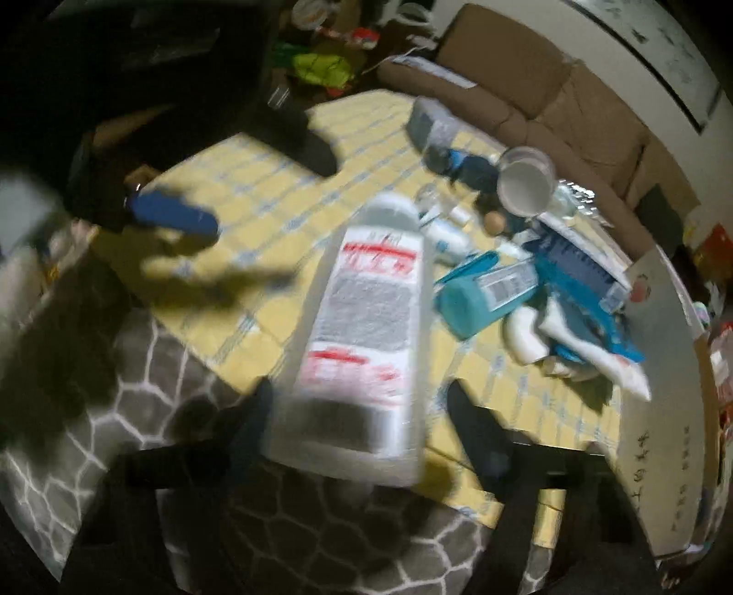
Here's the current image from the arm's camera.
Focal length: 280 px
Q1. Which is closer to the camera if you compare point (328, 436) and point (287, 208)?
A1. point (328, 436)

Q2. Range to point (191, 267)?
A2. approximately 0.154 metres

Q3. Is the distance from the camera to point (402, 399) greater than the distance to point (305, 65)? (yes/no)
A3. no

Q4. What depth would a depth sensor at the camera report for point (121, 267)?
A4. approximately 0.139 metres

Q5. Work out how far point (226, 308) is from the camera's viewpoint.
A5. approximately 0.148 metres

